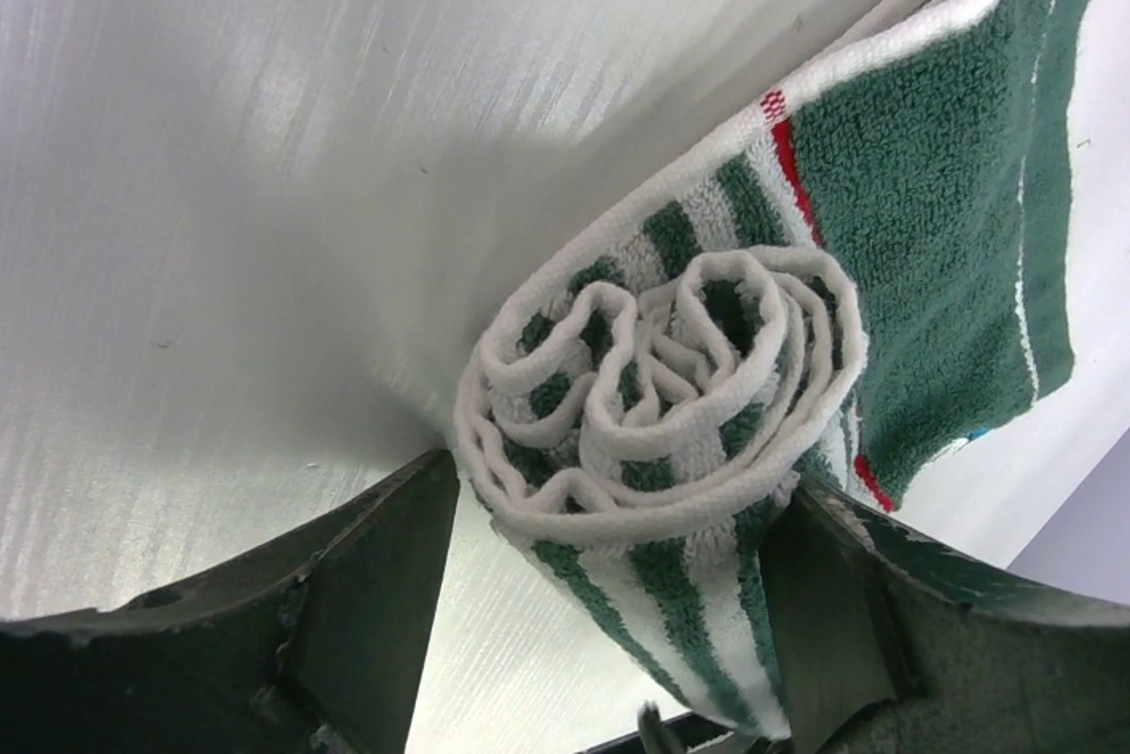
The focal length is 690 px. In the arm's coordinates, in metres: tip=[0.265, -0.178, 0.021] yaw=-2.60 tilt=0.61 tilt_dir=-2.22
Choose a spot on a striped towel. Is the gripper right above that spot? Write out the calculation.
Striped towel: at (662, 359)
Going straight down, the gripper lands at: (596, 459)
Gap right in the image ~ 0.005 m
Gap up in the image ~ 0.033 m
Image right, in the arm's axes = (cos(yaw), sin(yaw)) = (cos(-2.60), sin(-2.60)) = (-0.857, -0.516)
Image up, in the arm's axes = (-sin(yaw), cos(yaw)) = (0.516, -0.857)
Move = gap right * image right + gap up * image up = 0.005 * (-0.857, -0.516) + 0.033 * (0.516, -0.857) = (0.013, -0.031) m
New position = tip + move = (0.265, -0.178) + (0.013, -0.031) = (0.278, -0.209) m
Distance to move = sqrt(0.013**2 + (-0.031)**2) = 0.034 m
Lined up (within 0.02 m)? 0.034 >= 0.02, so no
